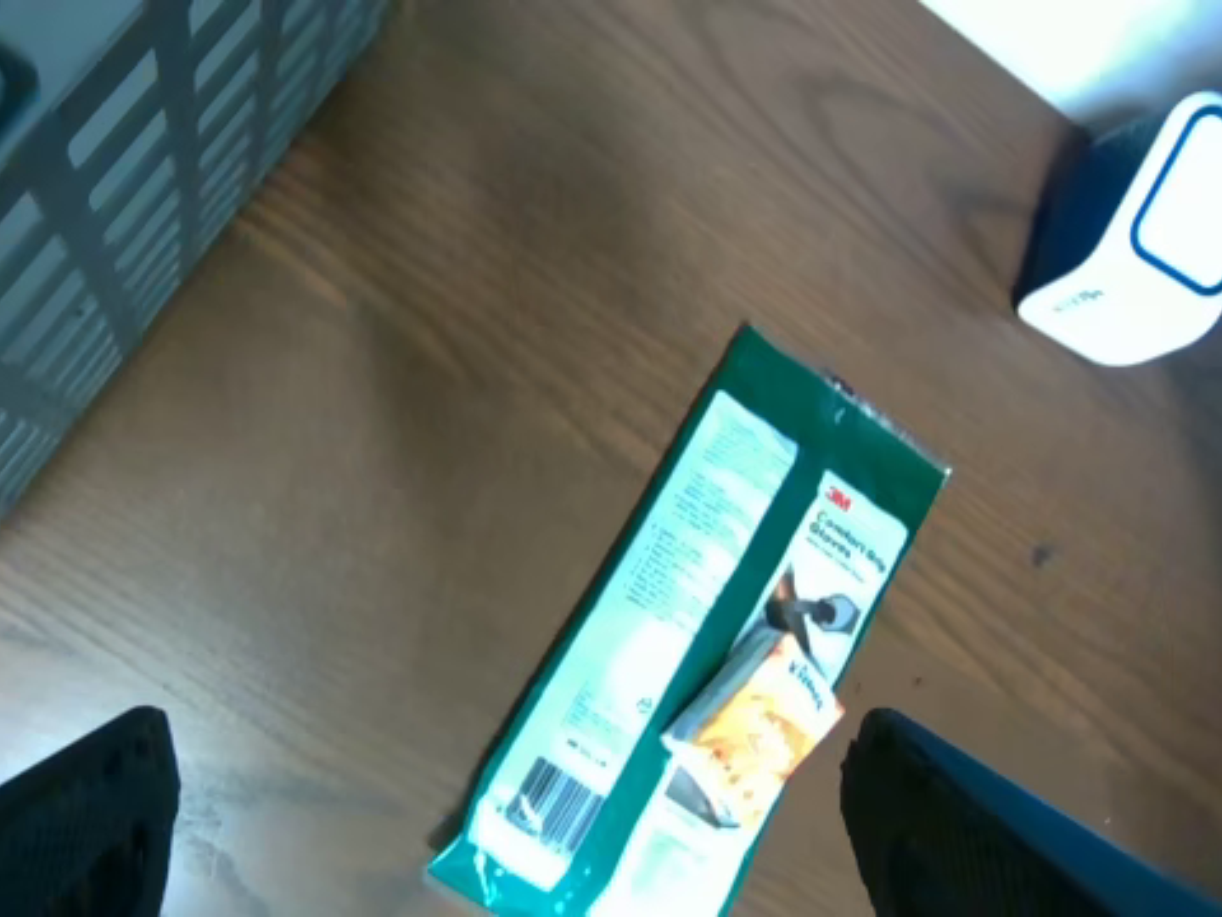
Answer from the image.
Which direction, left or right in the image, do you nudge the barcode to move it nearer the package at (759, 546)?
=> right
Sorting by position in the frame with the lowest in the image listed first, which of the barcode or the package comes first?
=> the barcode
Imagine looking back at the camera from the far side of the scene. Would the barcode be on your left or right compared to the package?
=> right
